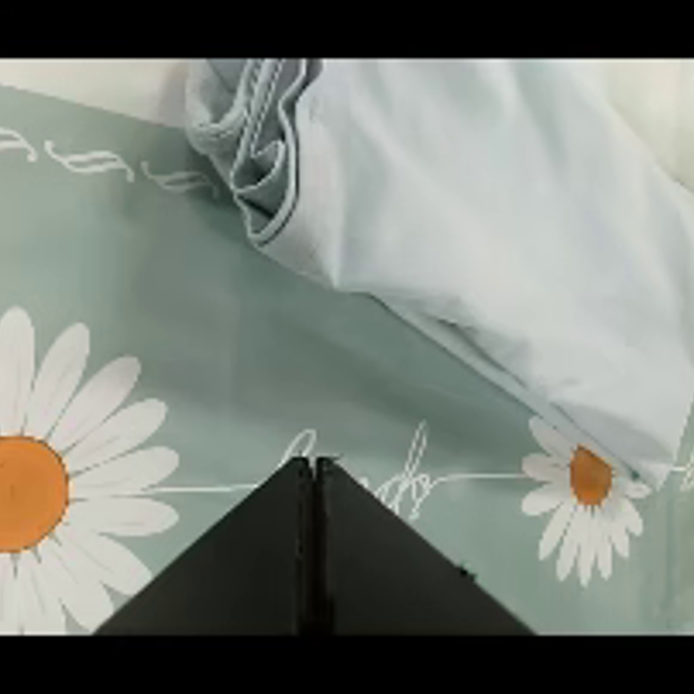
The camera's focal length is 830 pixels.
<question>Looking at this photo, is the spot at pixel (238, 438) or the spot at pixel (582, 554) farther from where the picture was taken? Answer in a sentence.</question>
<answer>Measured from the camera, the farther of the spot at pixel (238, 438) and the spot at pixel (582, 554) is the spot at pixel (582, 554).</answer>
<question>Report the point-to-point distance between the spot at pixel (97, 438) and the spot at pixel (582, 554). Answer in a sentence.</question>
<answer>In the real scene, the spot at pixel (97, 438) and the spot at pixel (582, 554) are separated by 28.3 cm, point to point.</answer>
<question>Work out how far the spot at pixel (472, 417) is from the camera's viewpoint. Answer in a sentence.</question>
<answer>The distance between the lens and the spot at pixel (472, 417) is 39.8 cm.</answer>
<question>Need depth of the spot at pixel (25, 613) from the camera. Answer in a sentence.</question>
<answer>From the lens, the spot at pixel (25, 613) is about 26.7 cm away.</answer>
<question>how far between the spot at pixel (108, 231) and the spot at pixel (60, 139)
Answer in a sentence.</question>
<answer>The straight-line distance between the spot at pixel (108, 231) and the spot at pixel (60, 139) is 3.4 cm.</answer>
<question>How far away does the spot at pixel (108, 231) sit from the point where this was shot? Answer in a sentence.</question>
<answer>The distance between the lens and the spot at pixel (108, 231) is 28.7 cm.</answer>
